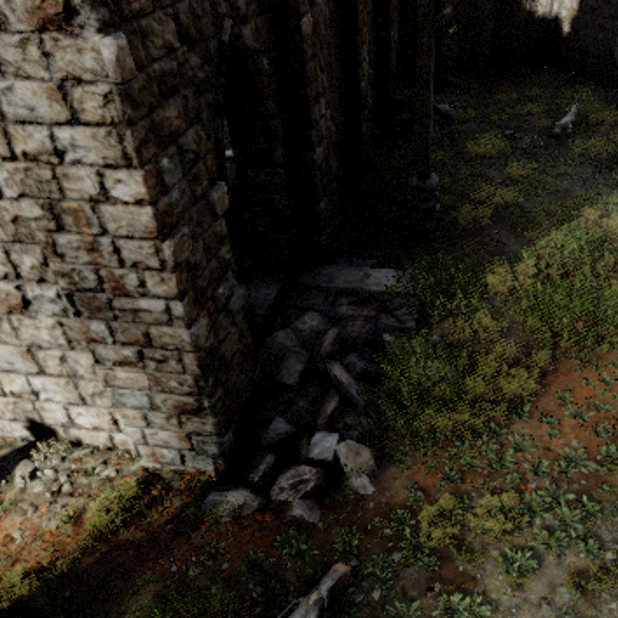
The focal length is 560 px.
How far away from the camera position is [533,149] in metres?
15.3

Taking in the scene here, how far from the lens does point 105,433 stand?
7.86 m

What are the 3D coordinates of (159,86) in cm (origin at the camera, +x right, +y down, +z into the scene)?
(-123, -188, 512)

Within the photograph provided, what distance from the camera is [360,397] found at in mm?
7655

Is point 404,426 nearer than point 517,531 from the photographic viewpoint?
No

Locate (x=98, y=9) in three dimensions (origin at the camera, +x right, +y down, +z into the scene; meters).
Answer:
(-1.44, -2.10, 4.32)

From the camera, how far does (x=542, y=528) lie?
5873 mm

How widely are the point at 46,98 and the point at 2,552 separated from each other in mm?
5150

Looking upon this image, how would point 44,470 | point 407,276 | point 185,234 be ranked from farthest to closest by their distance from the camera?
point 407,276 > point 44,470 > point 185,234

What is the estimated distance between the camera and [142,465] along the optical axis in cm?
757

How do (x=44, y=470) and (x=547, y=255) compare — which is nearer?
(x=44, y=470)

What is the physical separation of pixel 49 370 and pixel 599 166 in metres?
13.2

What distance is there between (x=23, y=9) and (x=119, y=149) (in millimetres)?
1062

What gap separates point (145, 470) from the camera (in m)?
7.52

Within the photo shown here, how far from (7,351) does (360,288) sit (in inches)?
211

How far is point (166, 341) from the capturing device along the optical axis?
6.07m

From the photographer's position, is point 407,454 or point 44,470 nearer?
point 407,454

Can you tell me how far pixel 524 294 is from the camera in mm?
8952

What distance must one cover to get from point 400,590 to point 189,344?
3388 millimetres

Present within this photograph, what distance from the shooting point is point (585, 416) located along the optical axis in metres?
6.97

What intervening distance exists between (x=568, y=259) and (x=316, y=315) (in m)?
4.79

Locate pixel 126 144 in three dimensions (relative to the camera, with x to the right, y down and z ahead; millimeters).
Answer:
(-1417, -1303, 4813)

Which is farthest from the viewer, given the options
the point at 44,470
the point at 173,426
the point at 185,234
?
the point at 44,470
